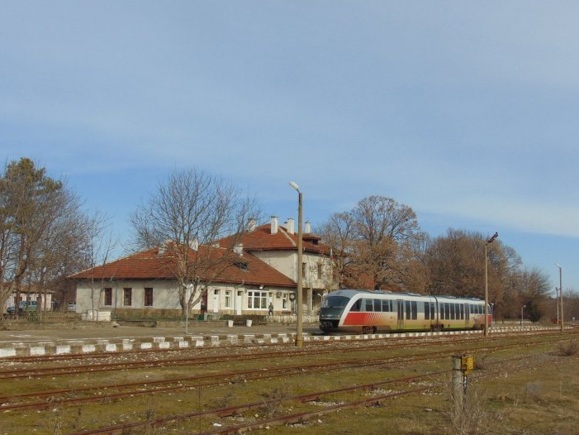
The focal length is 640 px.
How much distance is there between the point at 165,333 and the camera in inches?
1403

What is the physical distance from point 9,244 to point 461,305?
3417 cm

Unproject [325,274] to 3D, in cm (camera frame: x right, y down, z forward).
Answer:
(377, 589, 6675)

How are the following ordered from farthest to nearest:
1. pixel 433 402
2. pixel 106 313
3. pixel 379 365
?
pixel 106 313 → pixel 379 365 → pixel 433 402

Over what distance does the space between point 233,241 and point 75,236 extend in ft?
40.8

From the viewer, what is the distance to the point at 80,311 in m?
56.3

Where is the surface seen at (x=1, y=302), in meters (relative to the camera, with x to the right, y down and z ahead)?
(-18.03, 5.30, 40.04)

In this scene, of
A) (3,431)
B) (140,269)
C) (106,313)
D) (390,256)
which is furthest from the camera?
(390,256)

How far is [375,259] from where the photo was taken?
66136mm

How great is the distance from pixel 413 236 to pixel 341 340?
3850cm

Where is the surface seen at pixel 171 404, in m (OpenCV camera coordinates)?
(-2.21, 3.50, 11.98)

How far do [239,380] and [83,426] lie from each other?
20.6 feet

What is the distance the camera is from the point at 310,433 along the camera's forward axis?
9588 mm

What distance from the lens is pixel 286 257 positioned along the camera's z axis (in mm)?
68247

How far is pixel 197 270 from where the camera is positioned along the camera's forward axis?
48.4 m

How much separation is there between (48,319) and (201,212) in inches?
569

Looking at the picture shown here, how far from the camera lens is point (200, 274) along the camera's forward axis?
48.9m

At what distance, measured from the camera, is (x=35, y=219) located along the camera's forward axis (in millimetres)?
42988

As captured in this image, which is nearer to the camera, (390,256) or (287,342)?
(287,342)

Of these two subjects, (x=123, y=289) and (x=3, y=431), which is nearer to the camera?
(x=3, y=431)

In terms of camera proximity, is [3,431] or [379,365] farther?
[379,365]

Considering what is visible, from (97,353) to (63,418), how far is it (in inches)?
499

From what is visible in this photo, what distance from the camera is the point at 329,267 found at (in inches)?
2631
